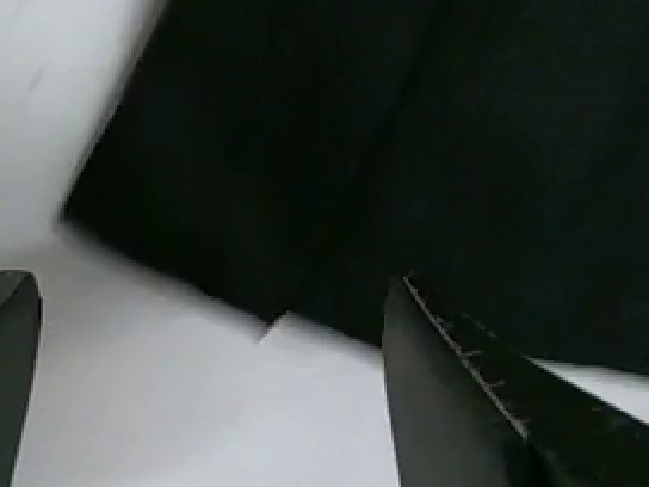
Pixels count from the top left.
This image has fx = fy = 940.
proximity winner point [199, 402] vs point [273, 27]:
Point [273, 27].
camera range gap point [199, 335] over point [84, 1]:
2 inches.
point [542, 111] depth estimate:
9 inches.
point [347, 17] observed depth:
7 inches.
